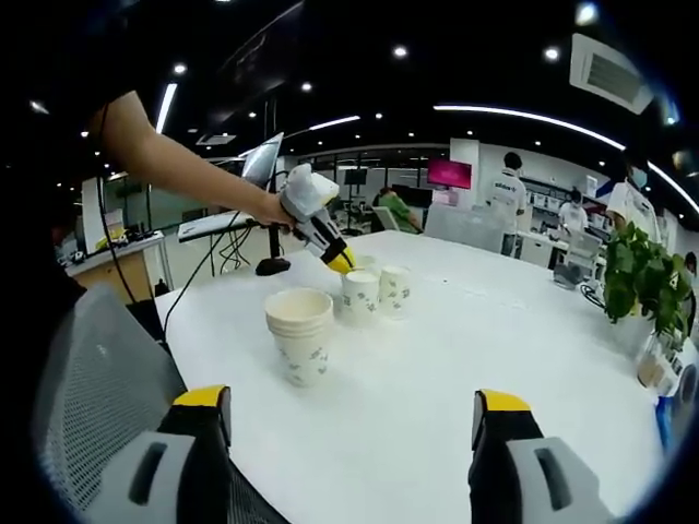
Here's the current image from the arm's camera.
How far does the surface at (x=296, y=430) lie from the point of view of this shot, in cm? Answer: I'd estimate 19.8 cm.
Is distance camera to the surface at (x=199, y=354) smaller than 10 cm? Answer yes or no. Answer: no
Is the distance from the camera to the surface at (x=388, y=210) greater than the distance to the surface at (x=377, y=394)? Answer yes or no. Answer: yes
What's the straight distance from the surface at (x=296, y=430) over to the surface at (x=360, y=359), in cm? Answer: Roughly 14.1 cm in a straight line.
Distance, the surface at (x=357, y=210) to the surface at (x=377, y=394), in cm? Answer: Best guess: 516.0 cm.
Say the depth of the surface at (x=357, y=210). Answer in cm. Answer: 509.8 cm, roughly.
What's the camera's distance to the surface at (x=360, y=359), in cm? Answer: Approximately 31.2 cm.
